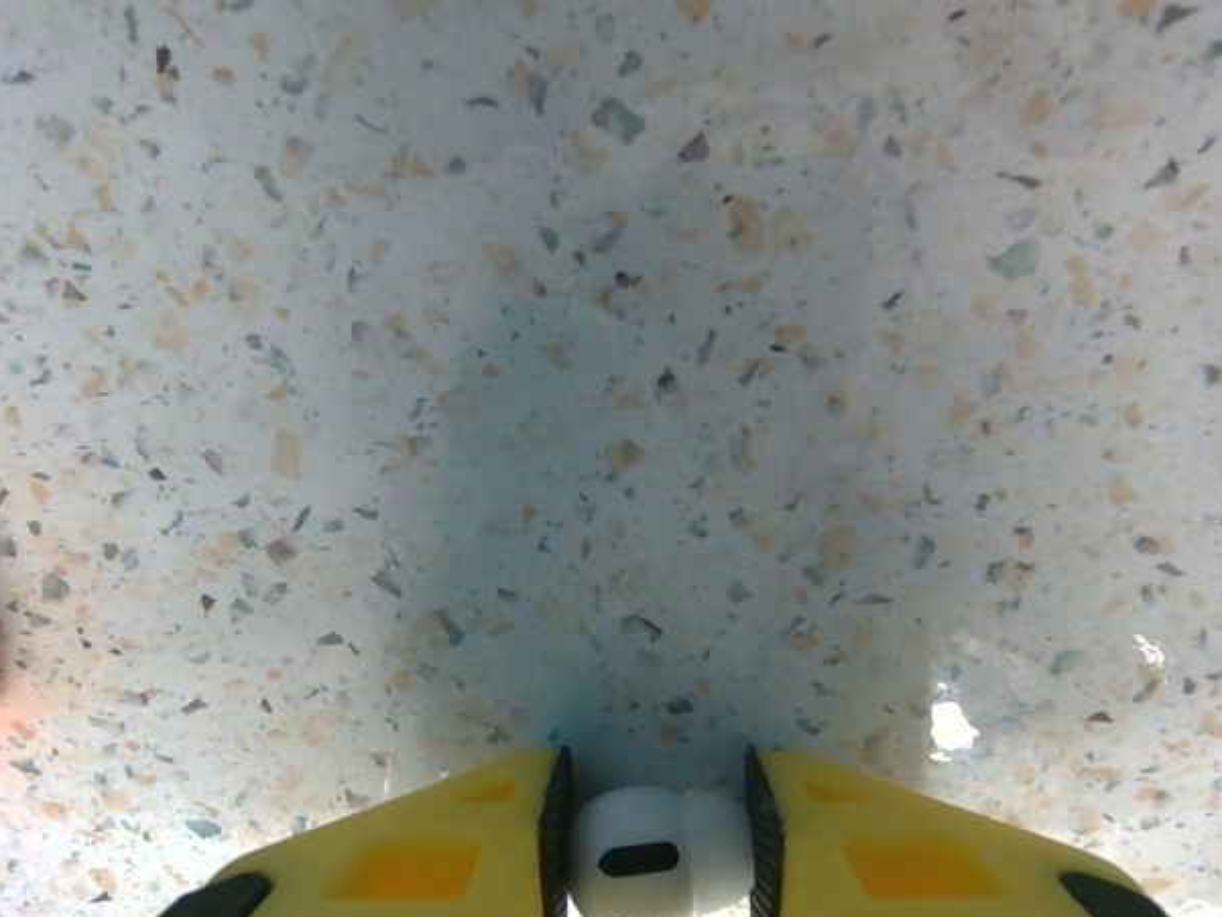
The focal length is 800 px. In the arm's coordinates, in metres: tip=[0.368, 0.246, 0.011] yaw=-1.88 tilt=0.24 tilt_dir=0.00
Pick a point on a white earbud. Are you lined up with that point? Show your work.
White earbud: at (645, 854)
Where the gripper would land: (659, 791)
Gap right in the image ≈ -0.001 m
Gap up in the image ≈ -0.001 m
Image right, in the arm's axes = (cos(yaw), sin(yaw)) = (cos(-1.88), sin(-1.88)) = (-0.304, -0.953)
Image up, in the arm's axes = (-sin(yaw), cos(yaw)) = (0.953, -0.304)
Move = gap right × image right + gap up × image up = -0.001 × (-0.304, -0.953) + (-0.001) × (0.953, -0.304) = (-0.001, 0.001) m
New position = tip + move = (0.368, 0.246) + (-0.001, 0.001) = (0.367, 0.247) m
Distance to move = √((-0.001)² + 0.001²) = 0.001 m
Lined up (within 0.02 m)? 0.001 < 0.02, so yes
